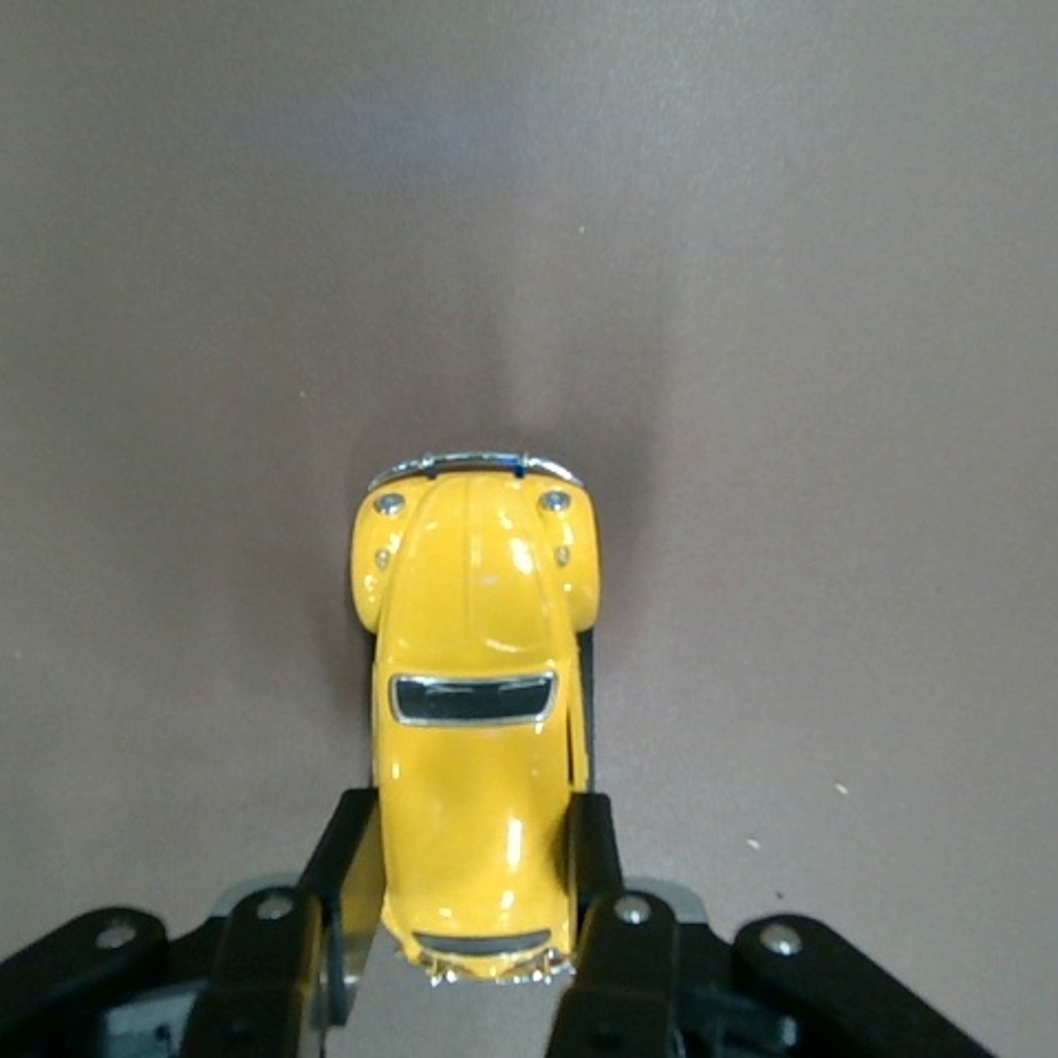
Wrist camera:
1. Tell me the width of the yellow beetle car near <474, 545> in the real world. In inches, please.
1.5 inches.
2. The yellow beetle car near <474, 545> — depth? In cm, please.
14.5 centimeters.
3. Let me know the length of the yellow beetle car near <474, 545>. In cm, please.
9.4 centimeters.
